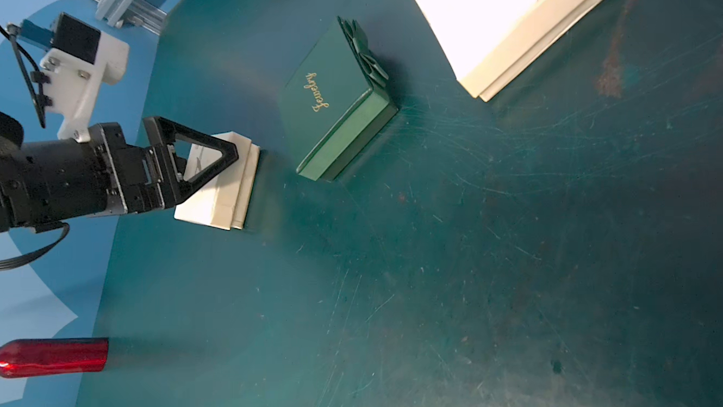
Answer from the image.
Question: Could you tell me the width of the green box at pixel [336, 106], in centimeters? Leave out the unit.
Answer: 8.8

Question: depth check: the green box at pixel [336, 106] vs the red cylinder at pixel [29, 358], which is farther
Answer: red cylinder

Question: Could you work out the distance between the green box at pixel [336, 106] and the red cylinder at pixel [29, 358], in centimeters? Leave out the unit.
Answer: 56.0

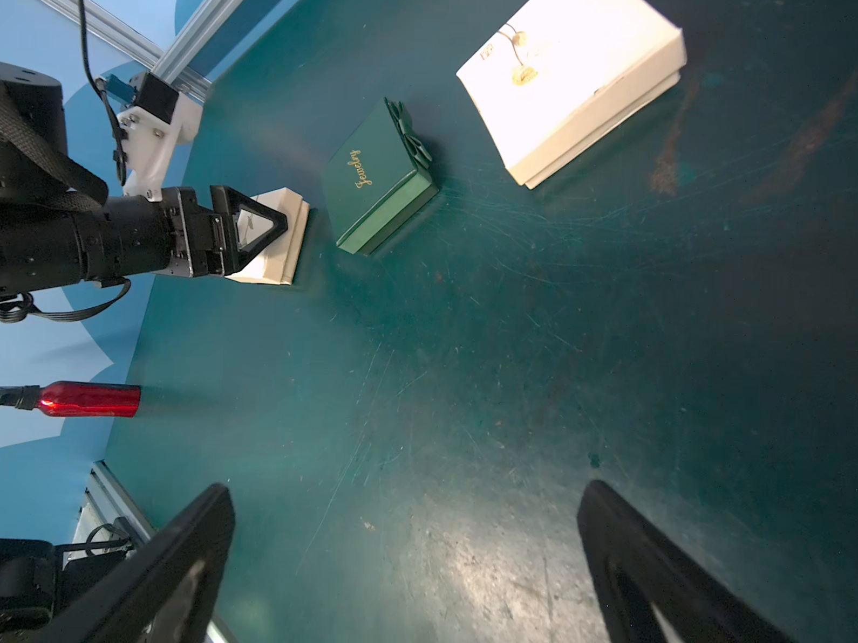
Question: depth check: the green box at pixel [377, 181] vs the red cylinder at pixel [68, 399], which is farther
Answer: red cylinder

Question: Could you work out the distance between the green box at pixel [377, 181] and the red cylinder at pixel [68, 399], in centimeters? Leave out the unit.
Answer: 56.0

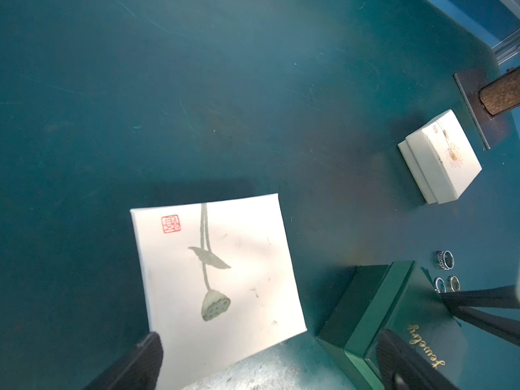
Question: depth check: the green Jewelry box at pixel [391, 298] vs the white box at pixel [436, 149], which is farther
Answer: white box

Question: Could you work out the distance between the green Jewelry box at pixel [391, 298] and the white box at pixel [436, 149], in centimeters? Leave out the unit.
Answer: 17.9

